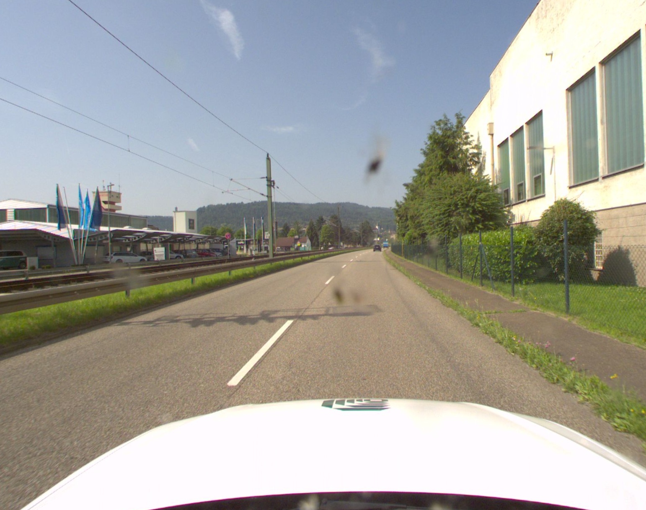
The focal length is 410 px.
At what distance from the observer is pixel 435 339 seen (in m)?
6.48

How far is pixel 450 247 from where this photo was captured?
1900 cm

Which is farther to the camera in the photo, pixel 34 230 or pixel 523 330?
pixel 34 230

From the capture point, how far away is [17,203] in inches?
2256

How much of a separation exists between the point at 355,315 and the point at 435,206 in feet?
42.5

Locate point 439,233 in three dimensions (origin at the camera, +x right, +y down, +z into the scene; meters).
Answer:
(6.03, -1.08, 20.44)

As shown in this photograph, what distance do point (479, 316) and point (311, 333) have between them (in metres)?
3.24

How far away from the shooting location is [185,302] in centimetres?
1141

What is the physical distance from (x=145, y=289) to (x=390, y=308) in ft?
23.9

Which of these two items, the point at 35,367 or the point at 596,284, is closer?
the point at 35,367

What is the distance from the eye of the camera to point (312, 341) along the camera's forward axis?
6.75m

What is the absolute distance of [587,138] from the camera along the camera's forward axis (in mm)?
14396

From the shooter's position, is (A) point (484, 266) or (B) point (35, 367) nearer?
(B) point (35, 367)

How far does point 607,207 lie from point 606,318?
28.0 ft

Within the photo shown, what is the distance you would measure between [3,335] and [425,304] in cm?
842

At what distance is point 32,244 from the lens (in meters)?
44.3

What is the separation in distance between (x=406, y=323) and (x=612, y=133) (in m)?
10.9

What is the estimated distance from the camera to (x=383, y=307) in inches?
391

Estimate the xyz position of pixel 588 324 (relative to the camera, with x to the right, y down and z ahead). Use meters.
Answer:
(4.50, 1.17, 6.62)

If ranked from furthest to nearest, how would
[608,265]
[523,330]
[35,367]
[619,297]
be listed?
[608,265] > [619,297] > [523,330] > [35,367]

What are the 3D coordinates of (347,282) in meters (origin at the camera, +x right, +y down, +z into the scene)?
(1.08, 1.12, 16.65)

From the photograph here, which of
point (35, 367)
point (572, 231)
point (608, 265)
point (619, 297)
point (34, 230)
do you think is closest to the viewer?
point (35, 367)

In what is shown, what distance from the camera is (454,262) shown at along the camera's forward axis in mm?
18471
